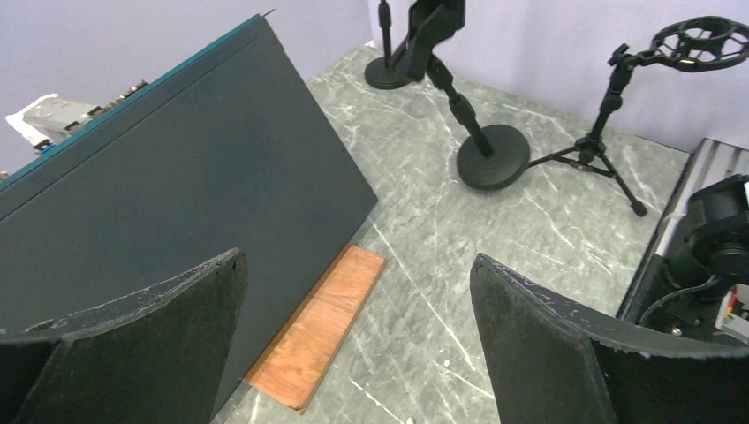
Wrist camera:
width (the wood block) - 7.3 cm
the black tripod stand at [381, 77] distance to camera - 80.8 cm
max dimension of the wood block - 21.7 cm
